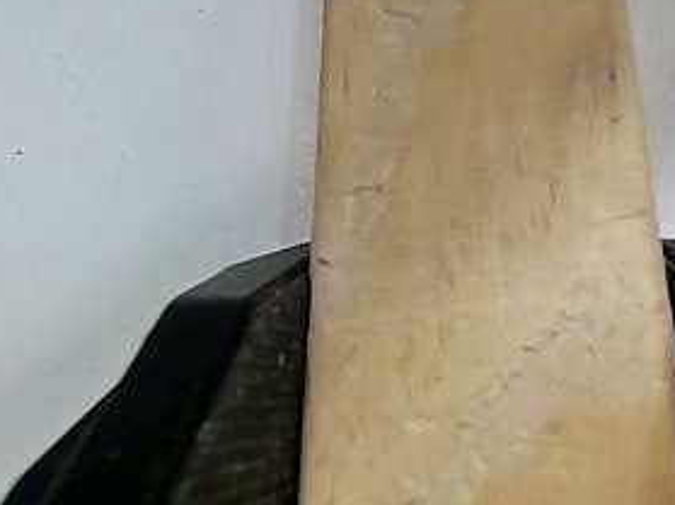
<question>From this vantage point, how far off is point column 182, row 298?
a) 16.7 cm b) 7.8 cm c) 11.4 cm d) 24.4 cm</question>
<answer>b</answer>
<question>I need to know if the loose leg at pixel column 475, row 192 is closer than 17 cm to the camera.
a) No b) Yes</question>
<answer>b</answer>
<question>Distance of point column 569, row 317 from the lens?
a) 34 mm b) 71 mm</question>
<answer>b</answer>
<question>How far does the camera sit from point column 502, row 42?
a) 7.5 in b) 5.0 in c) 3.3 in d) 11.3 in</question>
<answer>c</answer>
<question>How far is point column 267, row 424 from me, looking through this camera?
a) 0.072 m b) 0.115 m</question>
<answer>a</answer>
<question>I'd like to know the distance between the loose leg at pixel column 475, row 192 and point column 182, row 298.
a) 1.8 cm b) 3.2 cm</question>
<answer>b</answer>
